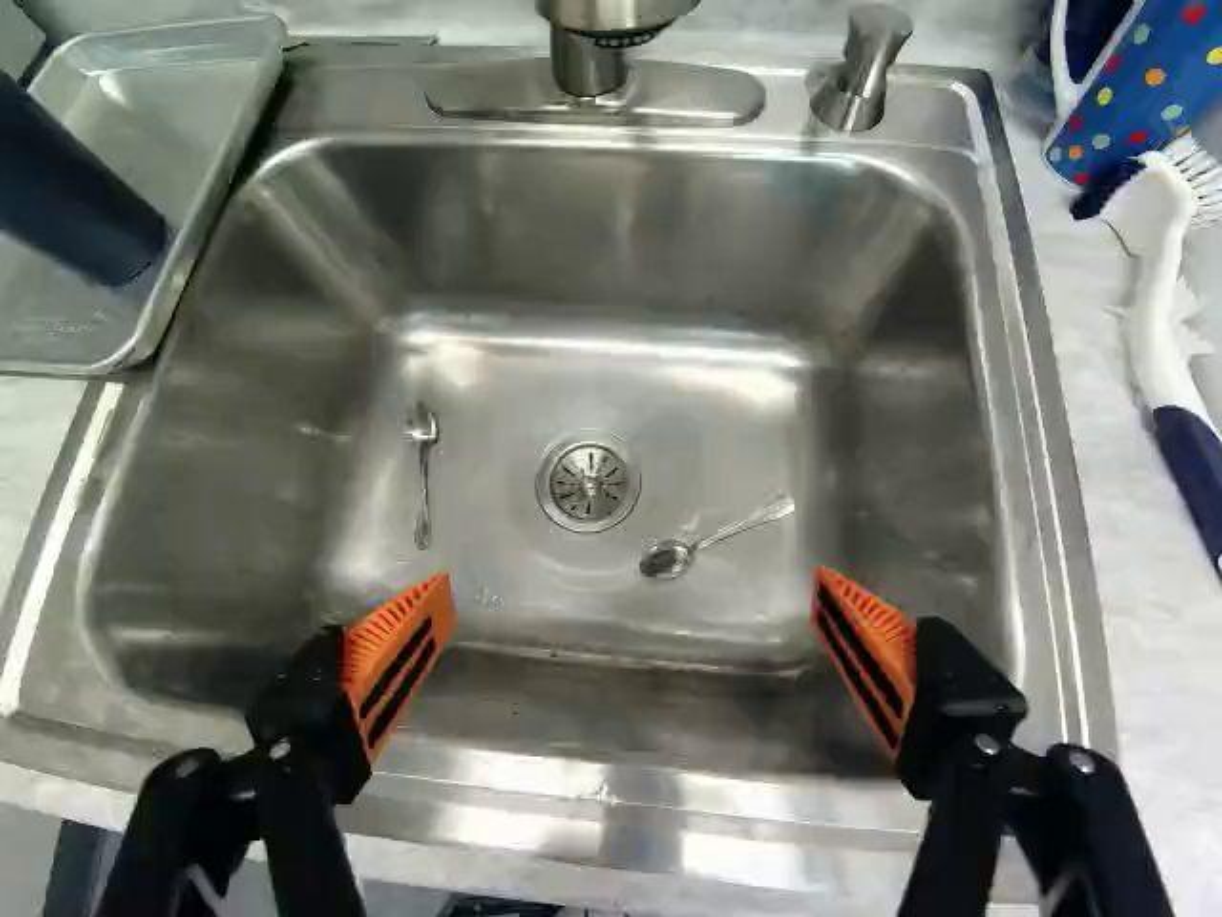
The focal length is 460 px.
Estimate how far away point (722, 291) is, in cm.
45.4
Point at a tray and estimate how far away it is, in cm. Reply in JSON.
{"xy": [203, 113], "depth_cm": 35.5}
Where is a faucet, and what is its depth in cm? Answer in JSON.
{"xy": [585, 63], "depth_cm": 30.8}
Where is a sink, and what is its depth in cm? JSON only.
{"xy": [249, 438], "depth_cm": 36.3}
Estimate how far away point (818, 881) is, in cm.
21.2
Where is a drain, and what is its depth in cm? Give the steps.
Location: (589, 482)
Edge pixels: (537, 487), (638, 487)
Size in pixels = 638 - 537 = 101 px
Real size: about 10.8 cm
Distance = focal length * real size / size in pixels = 460 * 10.8 / 101 = 49.2 cm
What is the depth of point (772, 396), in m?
0.493
